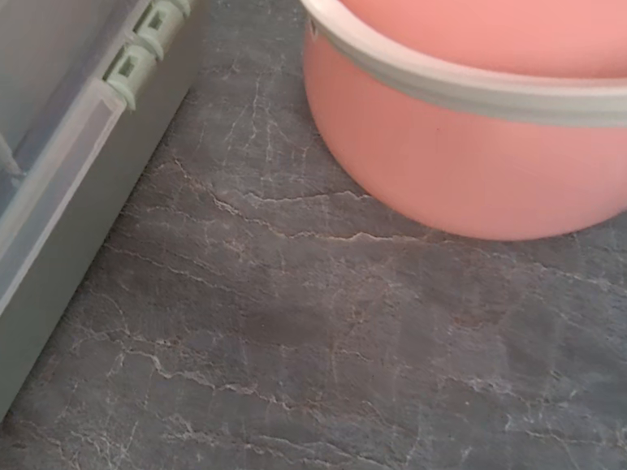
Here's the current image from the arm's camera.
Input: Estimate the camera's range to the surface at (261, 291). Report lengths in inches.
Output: About 10.2 in.
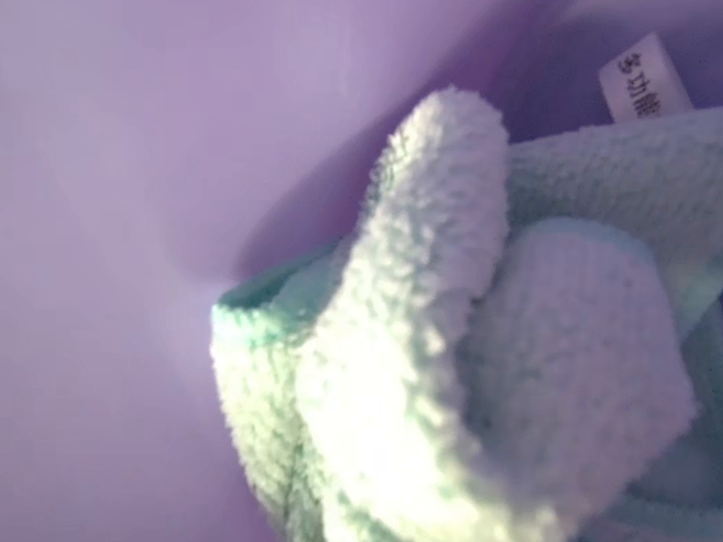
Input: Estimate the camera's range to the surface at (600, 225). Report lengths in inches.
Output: About 3.0 in.
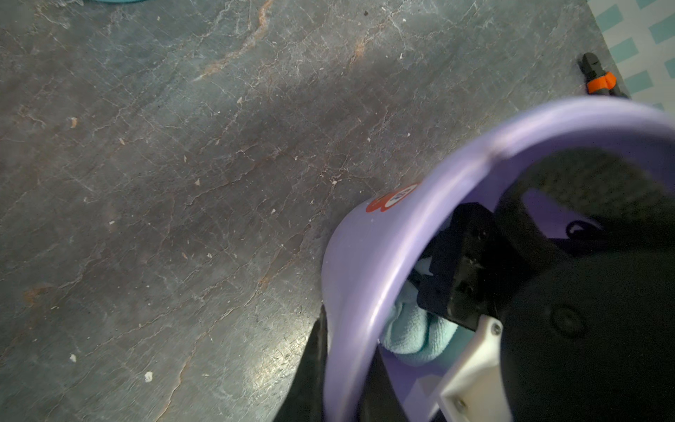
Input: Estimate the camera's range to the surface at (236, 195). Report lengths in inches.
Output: About 9.4 in.
